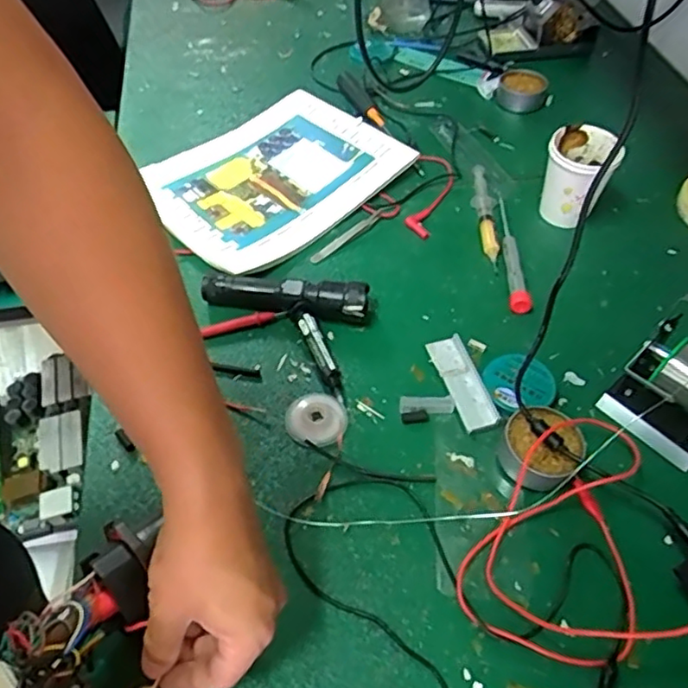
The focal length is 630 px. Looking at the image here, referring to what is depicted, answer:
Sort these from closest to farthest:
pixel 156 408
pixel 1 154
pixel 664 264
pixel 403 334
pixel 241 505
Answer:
pixel 1 154
pixel 156 408
pixel 241 505
pixel 403 334
pixel 664 264

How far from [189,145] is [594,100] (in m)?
0.546

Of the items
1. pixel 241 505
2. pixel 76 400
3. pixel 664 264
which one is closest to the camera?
pixel 241 505

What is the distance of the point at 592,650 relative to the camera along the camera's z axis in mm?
438

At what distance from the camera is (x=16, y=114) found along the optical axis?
267 mm

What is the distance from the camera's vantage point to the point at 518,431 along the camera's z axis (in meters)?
0.514

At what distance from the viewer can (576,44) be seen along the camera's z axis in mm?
989

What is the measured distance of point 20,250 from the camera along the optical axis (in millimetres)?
299

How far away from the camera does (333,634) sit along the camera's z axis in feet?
1.462

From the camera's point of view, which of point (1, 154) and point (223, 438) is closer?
point (1, 154)

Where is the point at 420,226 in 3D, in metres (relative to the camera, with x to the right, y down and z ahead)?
(0.086, -0.132, 0.706)

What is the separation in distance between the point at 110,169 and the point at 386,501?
331mm

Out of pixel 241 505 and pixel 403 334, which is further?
pixel 403 334

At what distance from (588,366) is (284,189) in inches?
15.45

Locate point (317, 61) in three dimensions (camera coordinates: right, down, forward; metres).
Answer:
(-0.040, -0.429, 0.955)

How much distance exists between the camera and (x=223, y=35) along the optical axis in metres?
0.999

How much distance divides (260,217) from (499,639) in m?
0.487

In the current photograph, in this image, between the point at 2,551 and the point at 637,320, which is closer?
the point at 2,551

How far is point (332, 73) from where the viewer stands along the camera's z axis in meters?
0.909

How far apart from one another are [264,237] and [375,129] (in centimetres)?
22.8

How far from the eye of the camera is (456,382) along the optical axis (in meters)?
0.570

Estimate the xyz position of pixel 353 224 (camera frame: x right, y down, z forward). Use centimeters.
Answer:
(1.0, -13.7, 71.7)

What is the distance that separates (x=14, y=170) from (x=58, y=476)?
0.938 metres
